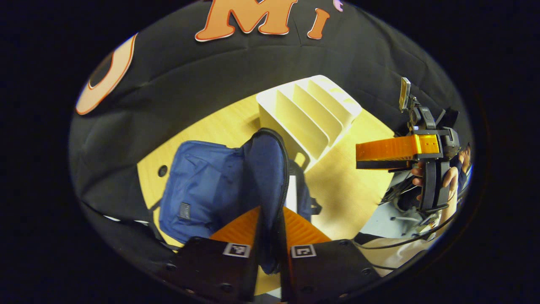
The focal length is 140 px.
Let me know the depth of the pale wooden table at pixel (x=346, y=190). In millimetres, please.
Depth: 388 millimetres.
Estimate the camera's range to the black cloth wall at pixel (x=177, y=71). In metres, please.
Close to 0.260 metres.
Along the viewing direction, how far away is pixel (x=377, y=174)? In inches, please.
Somewhere near 16.1 inches.
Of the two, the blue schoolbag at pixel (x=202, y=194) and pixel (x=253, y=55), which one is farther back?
Pixel (x=253, y=55) is further away.
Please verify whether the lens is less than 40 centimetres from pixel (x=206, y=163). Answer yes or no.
Yes.
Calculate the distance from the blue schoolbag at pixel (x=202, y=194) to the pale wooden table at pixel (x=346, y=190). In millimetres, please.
Somewhere around 439 millimetres.
